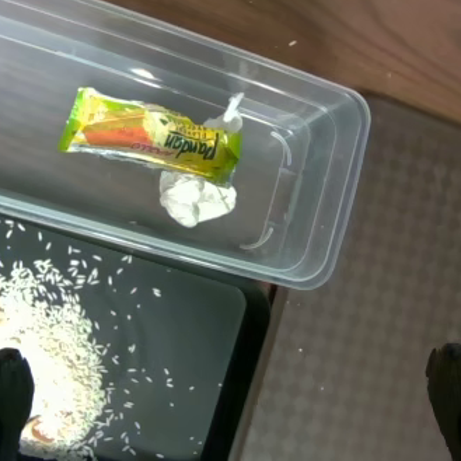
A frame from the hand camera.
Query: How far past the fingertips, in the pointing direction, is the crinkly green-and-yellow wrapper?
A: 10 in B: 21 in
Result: A
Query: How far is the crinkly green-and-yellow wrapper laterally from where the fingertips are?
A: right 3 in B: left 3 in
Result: B
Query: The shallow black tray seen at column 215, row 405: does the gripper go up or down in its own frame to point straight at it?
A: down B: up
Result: A
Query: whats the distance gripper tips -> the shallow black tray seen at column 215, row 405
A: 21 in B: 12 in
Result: B
